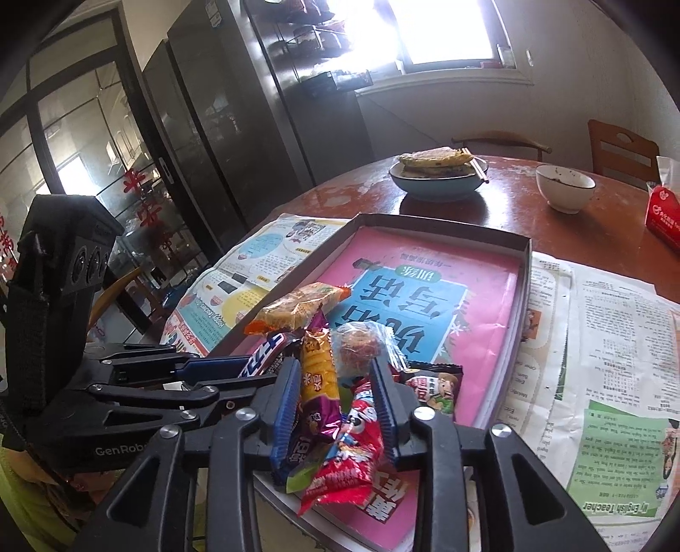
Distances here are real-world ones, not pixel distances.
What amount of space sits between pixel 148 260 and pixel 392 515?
1.84m

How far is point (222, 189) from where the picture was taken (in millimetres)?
1150

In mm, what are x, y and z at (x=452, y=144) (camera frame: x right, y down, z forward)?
(573, -760, 1041)

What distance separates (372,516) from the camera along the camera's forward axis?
0.12 metres

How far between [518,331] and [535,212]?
0.29 meters

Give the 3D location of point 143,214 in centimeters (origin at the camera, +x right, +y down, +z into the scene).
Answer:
(-120.5, -51.8, 124.4)

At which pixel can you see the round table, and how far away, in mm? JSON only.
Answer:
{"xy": [519, 212], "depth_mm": 319}

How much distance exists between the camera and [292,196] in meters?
0.96

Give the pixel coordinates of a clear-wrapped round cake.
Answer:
(357,346)

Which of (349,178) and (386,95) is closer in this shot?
(349,178)

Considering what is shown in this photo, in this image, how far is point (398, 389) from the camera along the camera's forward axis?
9.2cm

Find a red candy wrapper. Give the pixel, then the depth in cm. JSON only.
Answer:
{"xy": [353, 450], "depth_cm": 9.6}

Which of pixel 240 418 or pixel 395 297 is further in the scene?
pixel 395 297

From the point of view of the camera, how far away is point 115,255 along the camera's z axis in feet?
3.98

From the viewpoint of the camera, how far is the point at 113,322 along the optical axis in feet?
4.11

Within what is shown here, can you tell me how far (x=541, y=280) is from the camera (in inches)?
8.44

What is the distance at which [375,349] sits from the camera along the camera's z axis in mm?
179

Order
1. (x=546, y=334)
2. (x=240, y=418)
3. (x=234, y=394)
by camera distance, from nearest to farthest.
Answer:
(x=240, y=418)
(x=234, y=394)
(x=546, y=334)

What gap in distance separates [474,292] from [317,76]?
3.260 feet

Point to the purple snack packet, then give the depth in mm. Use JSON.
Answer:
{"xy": [318, 382], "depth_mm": 139}

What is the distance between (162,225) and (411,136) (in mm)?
1583
